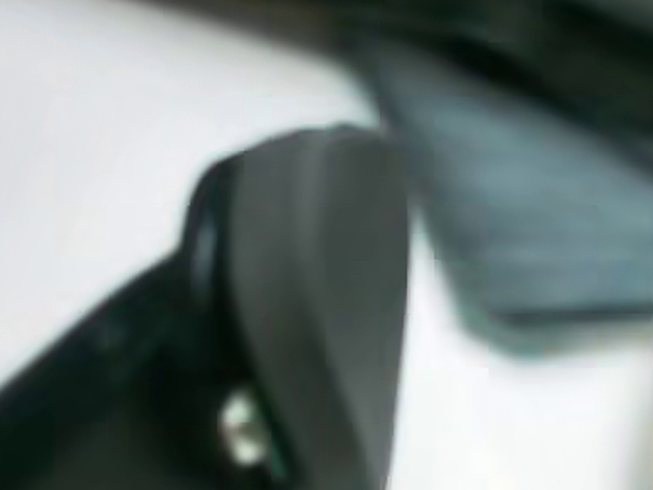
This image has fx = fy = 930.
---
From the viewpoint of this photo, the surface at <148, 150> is 0.143m away.
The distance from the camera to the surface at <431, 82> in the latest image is 0.143m.
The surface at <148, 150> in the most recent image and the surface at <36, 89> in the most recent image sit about 0.016m from each other.
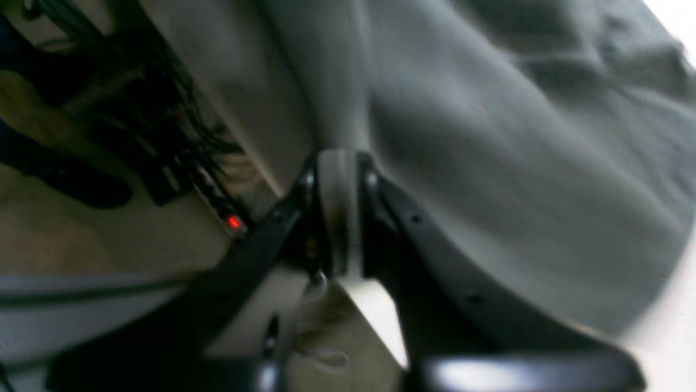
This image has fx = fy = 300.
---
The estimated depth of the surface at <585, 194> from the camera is 0.179m.
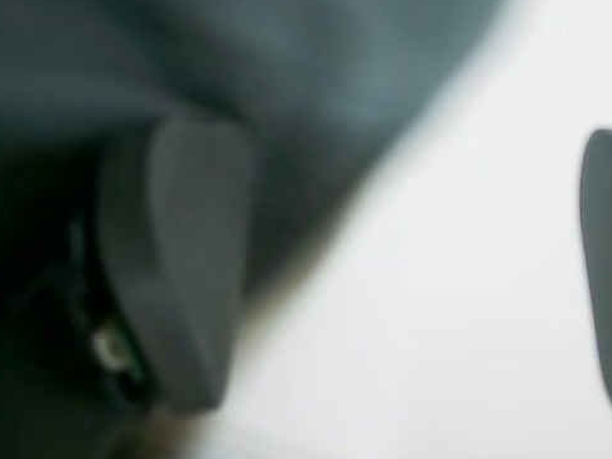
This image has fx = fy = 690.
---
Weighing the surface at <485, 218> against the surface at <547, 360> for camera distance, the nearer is the surface at <485, 218>.
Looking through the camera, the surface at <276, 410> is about 0.171m away.
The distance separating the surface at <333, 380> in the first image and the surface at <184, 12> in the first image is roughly 0.071m.
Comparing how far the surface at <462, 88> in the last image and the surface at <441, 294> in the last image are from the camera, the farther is the surface at <441, 294> in the last image.
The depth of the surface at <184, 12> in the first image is 0.143m.
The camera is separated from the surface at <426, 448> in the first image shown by 0.144m.
